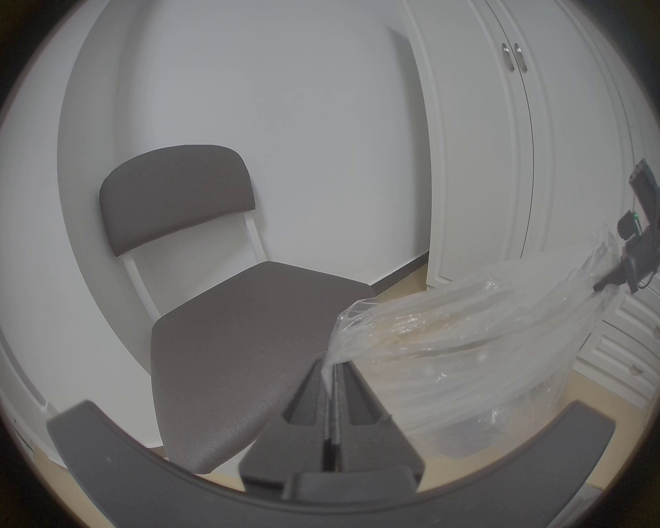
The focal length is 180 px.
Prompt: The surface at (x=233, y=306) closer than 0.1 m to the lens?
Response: No.

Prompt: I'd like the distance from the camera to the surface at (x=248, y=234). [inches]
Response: 19.6 in.

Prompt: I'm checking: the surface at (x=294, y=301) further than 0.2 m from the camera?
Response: Yes.

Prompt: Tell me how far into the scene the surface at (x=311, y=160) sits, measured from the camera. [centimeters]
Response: 57.3 cm.

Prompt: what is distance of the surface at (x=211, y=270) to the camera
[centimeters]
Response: 48.9 cm.

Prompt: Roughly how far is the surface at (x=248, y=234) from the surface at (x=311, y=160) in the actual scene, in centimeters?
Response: 34.2 cm.

